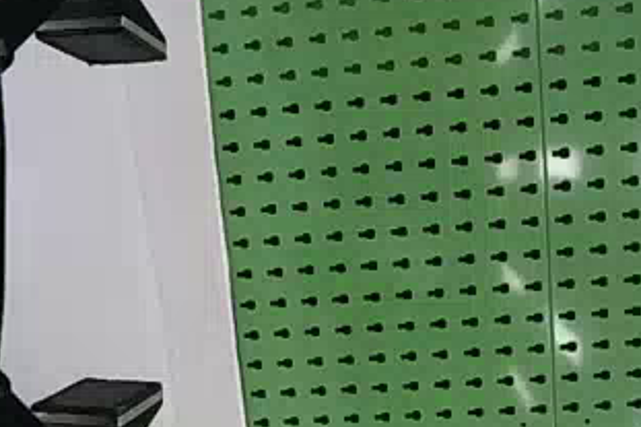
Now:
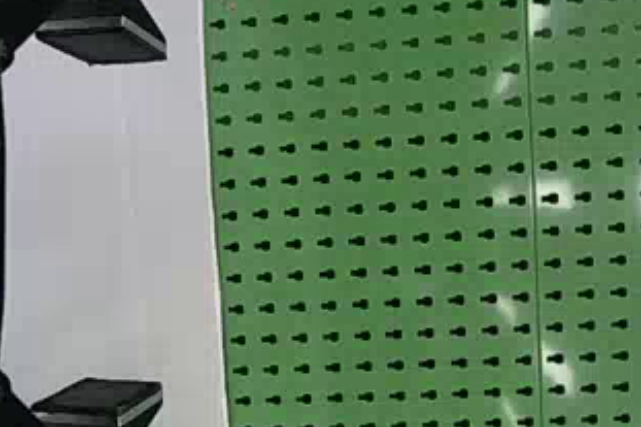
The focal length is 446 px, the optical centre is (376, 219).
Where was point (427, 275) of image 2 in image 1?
[436, 234]
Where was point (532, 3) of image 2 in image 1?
out of view
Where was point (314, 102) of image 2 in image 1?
[316, 59]
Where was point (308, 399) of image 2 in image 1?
[319, 361]
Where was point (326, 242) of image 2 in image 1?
[333, 204]
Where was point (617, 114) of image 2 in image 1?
[630, 63]
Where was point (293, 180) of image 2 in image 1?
[297, 142]
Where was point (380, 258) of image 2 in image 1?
[388, 219]
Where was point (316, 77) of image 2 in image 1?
[317, 33]
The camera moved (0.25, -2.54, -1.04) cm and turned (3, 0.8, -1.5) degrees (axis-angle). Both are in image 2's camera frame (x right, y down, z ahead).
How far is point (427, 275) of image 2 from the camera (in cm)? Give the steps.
Same point in image 1: (436, 234)
Lens distortion: small
Corrected for the turn = (436, 234) rotated by (-3, -0.8, 1.5) degrees = (429, 259)
Shift in y = 259 - 275 = -16 px
Pixels from centre = 259 - 219 = 40 px
Depth = (focal length · move down - pixels from centre · move ahead) / shift = (446 · (-2.54) - 40 · (-1.04)) / (-16) = (-1132.84 - (-41.6)) / (-16) = -1091.24 / (-16) = 68.2 cm
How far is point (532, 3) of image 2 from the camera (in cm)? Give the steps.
Same point in image 1: out of view, so can't triangulate
Depth by eye ≈ 66.8 cm
